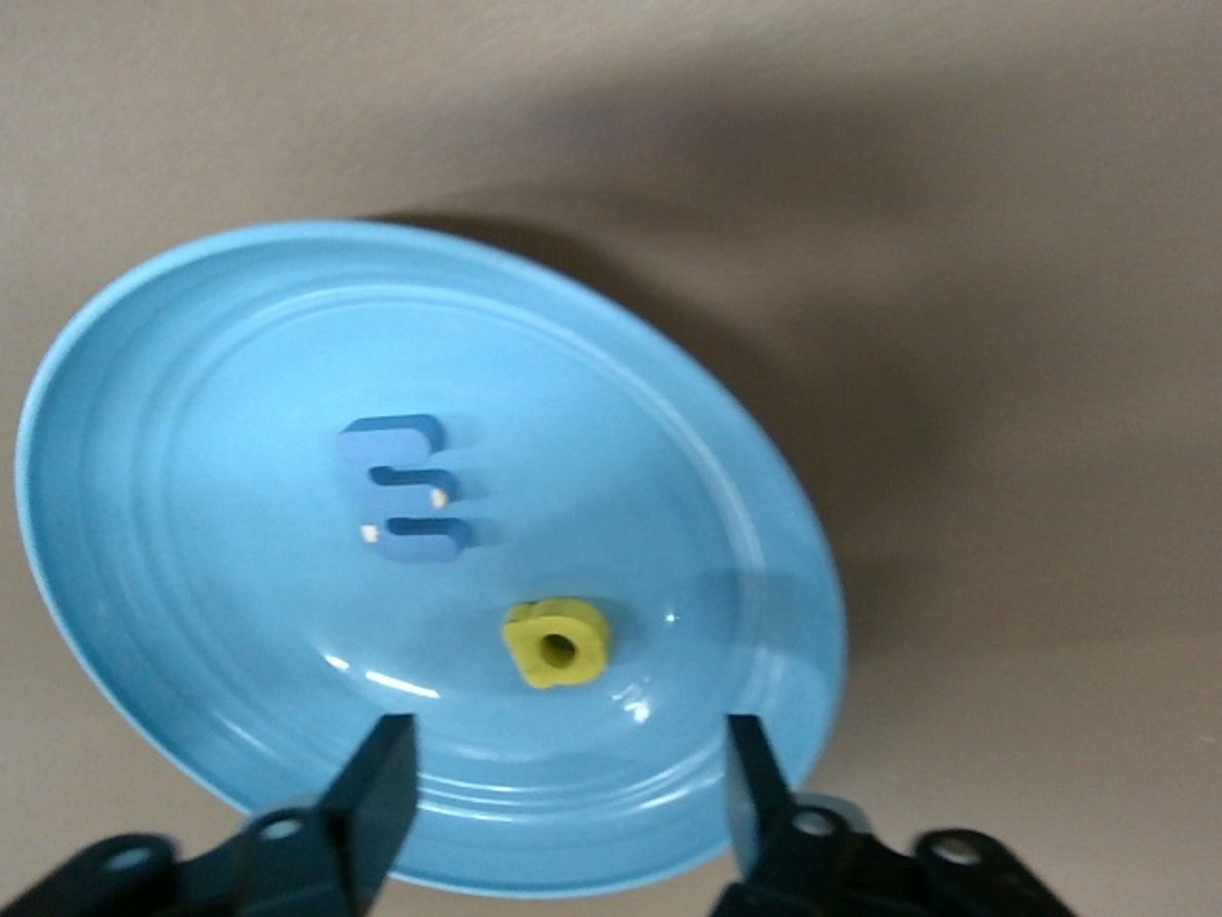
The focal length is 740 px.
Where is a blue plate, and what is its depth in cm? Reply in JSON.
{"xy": [222, 583], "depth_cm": 20.0}
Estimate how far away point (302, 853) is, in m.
0.104
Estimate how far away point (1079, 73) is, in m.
0.125
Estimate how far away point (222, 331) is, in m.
0.159
